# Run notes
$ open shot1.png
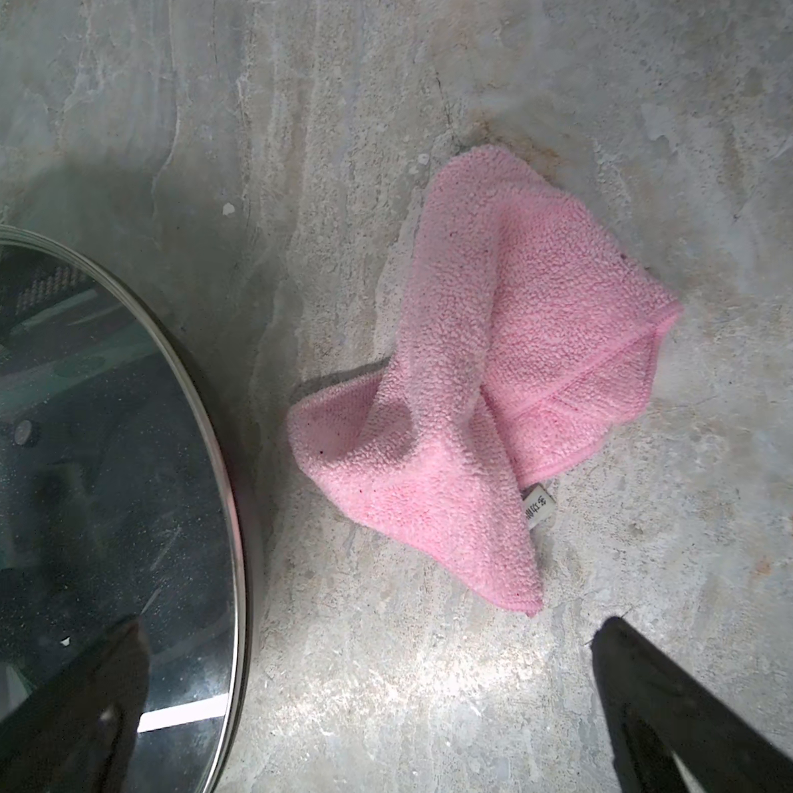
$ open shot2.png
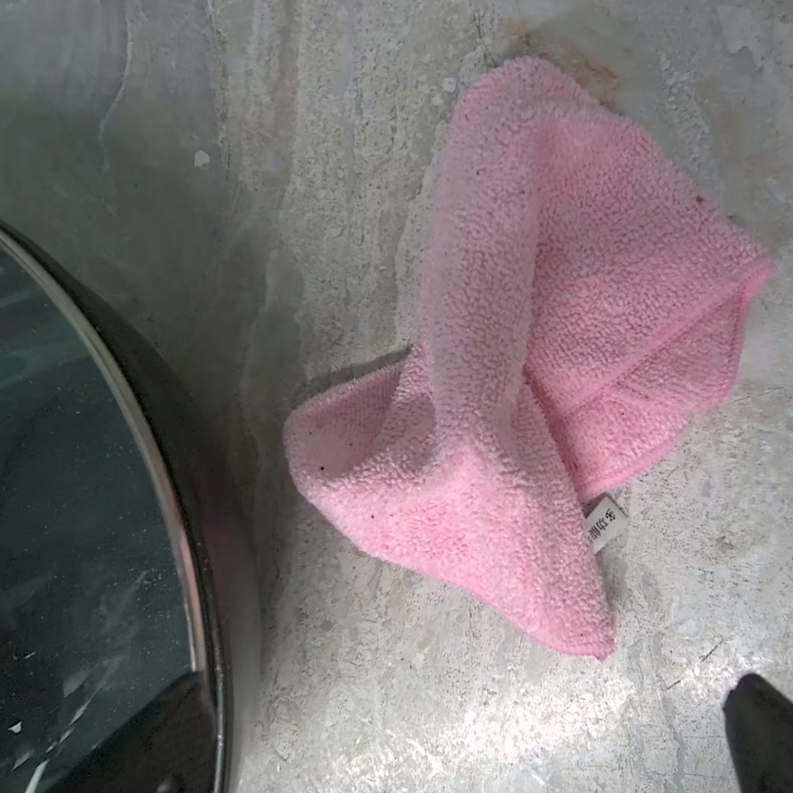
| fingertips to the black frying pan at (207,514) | 11.3 cm |
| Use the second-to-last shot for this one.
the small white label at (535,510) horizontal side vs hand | Right |
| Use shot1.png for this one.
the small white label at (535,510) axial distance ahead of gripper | 11.2 cm |
